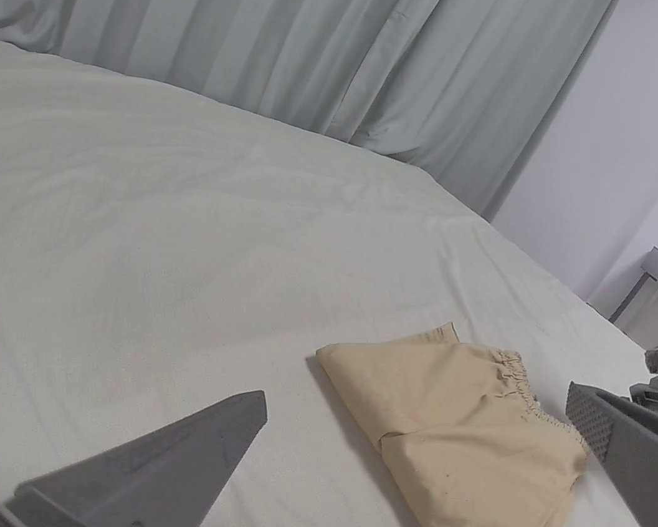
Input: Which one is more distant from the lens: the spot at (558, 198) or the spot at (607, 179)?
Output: the spot at (558, 198)
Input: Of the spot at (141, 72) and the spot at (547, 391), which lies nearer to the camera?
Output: the spot at (547, 391)
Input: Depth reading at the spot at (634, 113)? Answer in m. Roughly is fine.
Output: around 1.2 m
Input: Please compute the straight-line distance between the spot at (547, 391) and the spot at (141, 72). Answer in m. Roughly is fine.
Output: around 1.3 m
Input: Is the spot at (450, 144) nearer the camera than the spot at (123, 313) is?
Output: no
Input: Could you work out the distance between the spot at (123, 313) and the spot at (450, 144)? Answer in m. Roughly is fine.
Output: around 1.7 m
